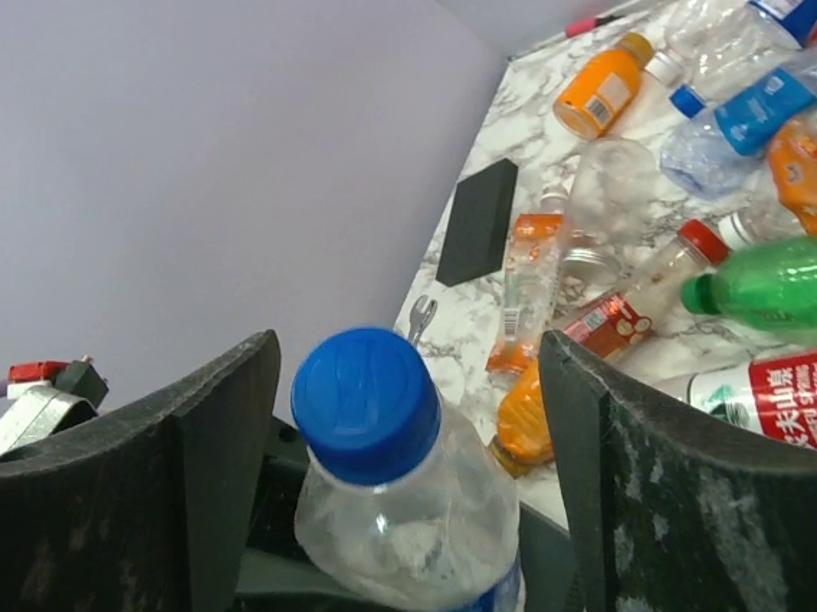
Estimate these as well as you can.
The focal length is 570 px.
### If you guide a person facing the camera toward the blue-capped bottle near (714, 151) by clock directions, with 12 straight ahead, is it closer to 3 o'clock or 9 o'clock?
9 o'clock.

### Which direction, left or right, would a camera pan that heads toward the blue-capped bottle near (714, 151)?
Right.

### In photo terms, if a rope tied to the green cap near (698, 296) is pulled rightwards, does the green cap near (698, 296) move toward the centre or away from the centre?
Away from the centre.

